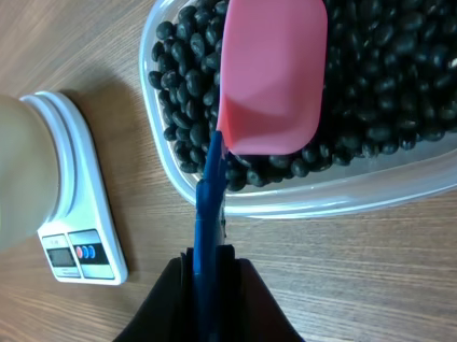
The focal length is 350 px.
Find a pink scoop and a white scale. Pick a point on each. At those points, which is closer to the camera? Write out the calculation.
Pink scoop: pixel (276, 20), depth ≈ 13.0 cm
White scale: pixel (78, 234), depth ≈ 37.1 cm
Compare the depths: 13.0 < 37.1
Closer: pink scoop
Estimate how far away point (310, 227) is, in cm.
21.8
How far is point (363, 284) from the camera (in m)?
0.201
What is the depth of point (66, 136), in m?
0.340
